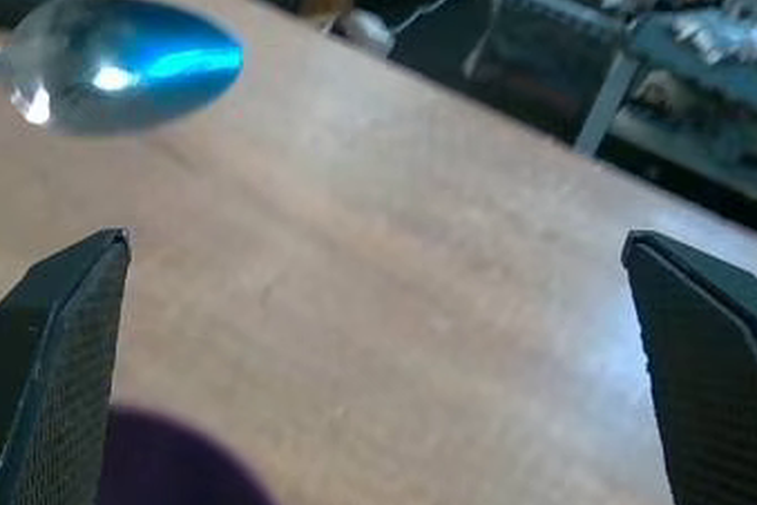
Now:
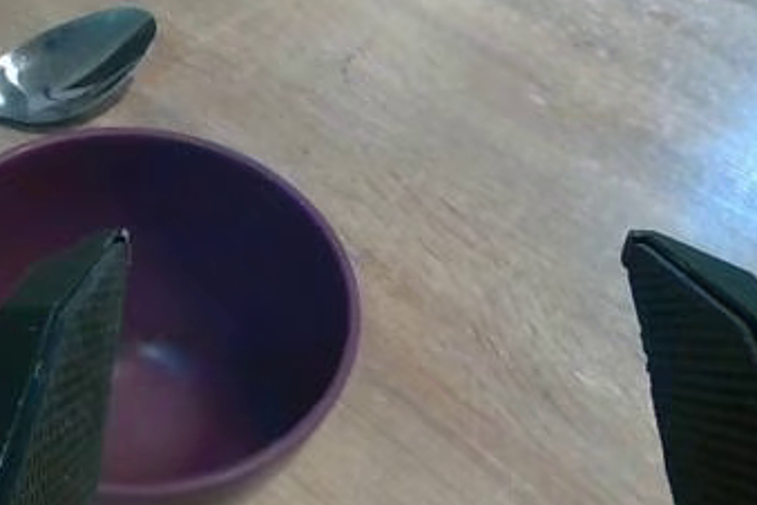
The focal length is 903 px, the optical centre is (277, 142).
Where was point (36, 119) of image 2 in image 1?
out of view
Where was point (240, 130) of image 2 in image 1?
[168, 371]
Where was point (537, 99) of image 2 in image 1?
[441, 324]
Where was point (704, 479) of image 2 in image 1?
on the gripper
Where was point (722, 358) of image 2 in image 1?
on the gripper
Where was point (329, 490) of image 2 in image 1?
out of view
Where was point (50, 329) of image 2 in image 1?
on the gripper
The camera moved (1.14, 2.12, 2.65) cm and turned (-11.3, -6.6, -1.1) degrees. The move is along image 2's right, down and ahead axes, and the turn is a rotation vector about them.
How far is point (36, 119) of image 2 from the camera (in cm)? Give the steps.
Match in image 1: out of view, so can't triangulate
Depth by eye ≈ 30.4 cm
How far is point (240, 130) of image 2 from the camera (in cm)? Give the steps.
Match in image 1: (168, 371)
Lens distortion: small
Without the rotation = (168, 371) rotated by (11.3, 6.6, 1.1) degrees = (272, 186)
Disparity in y = 186 - 130 = 56 px
Pixels from centre = 186 - 142 = 44 px
Depth = (focal length · move down - pixels from centre · move ahead) / disparity = (903 · 2.12 - 44 · 2.65) / 56 = (1914.36 - 116.6) / 56 = 1797.76 / 56 = 32.1 cm
